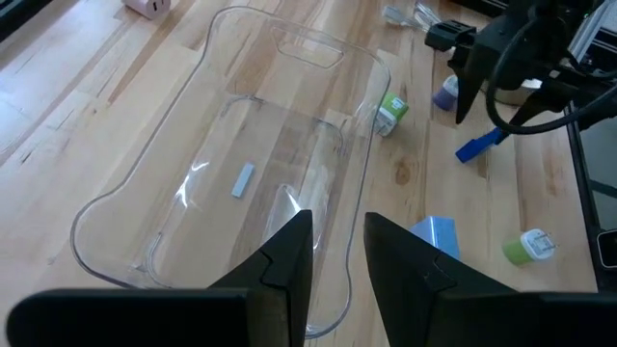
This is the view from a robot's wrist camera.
(1) Hey, which is nearer the camera, the spot at (104, 39) or the spot at (41, 248)? Reply in plain English.
Solution: Should be the spot at (41, 248).
(2) Hey, which is nearer the camera, the spot at (129, 159) or the spot at (384, 135)? Reply in plain English.
Solution: Should be the spot at (129, 159).
(3) Find the depth of the spot at (535, 164). Reply in plain English.
Solution: It's about 42.8 centimetres away.
(4) How far back from the lens is the spot at (589, 242)? Reply in plain English.
Solution: Approximately 38.1 centimetres.
(5) What distance separates the spot at (549, 220) from the camera? Reply in plain English.
Solution: It's roughly 38.7 centimetres from the lens.
(6) Measure the straight-line distance from the spot at (41, 248) to the spot at (384, 135). Reply in plain English.
Solution: Around 36.0 centimetres, point to point.
